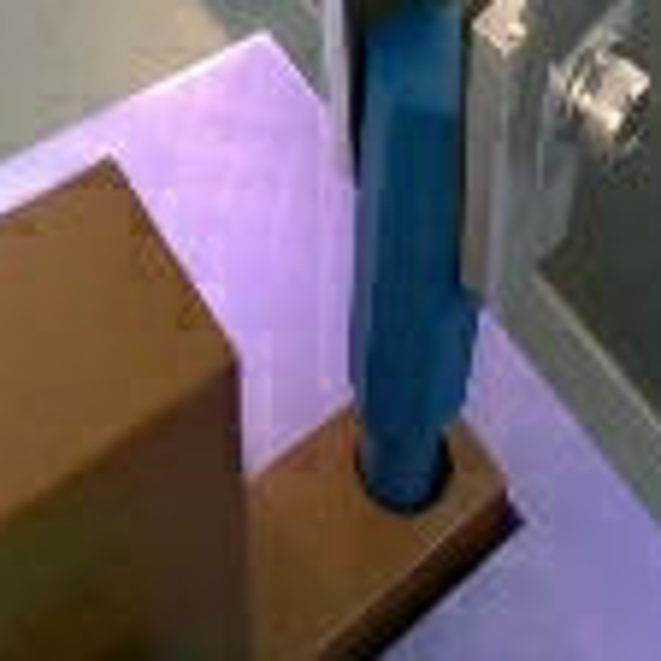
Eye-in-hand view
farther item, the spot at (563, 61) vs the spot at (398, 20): The spot at (398, 20)
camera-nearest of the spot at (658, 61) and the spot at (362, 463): The spot at (362, 463)
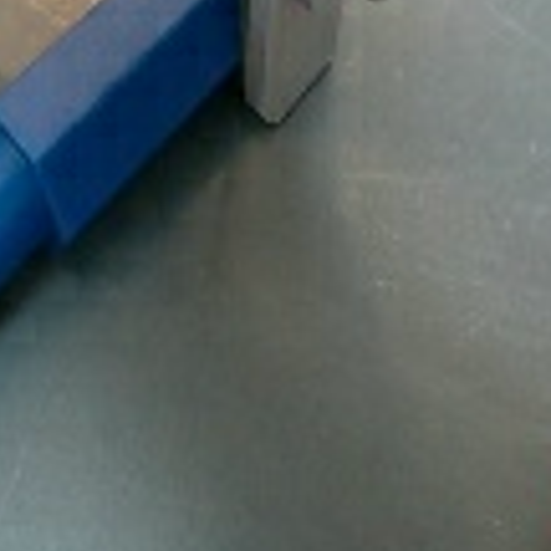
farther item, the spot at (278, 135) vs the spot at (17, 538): The spot at (278, 135)
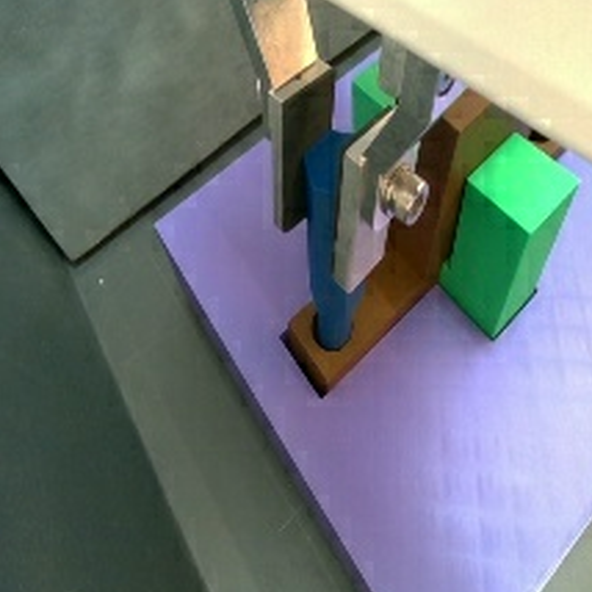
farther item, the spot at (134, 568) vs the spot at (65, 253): The spot at (65, 253)
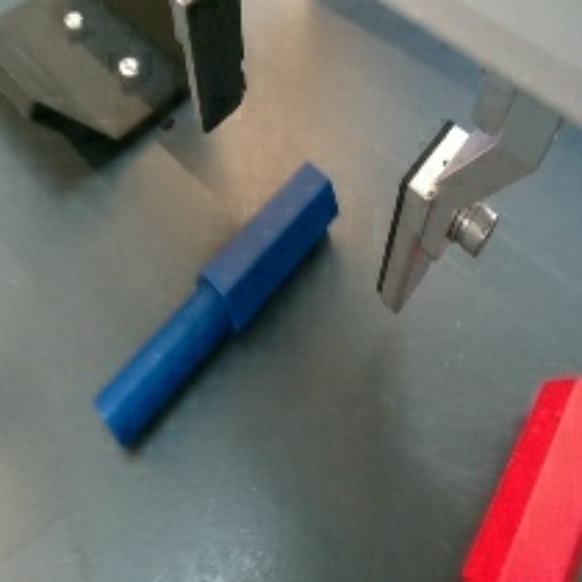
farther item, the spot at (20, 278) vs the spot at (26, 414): The spot at (20, 278)
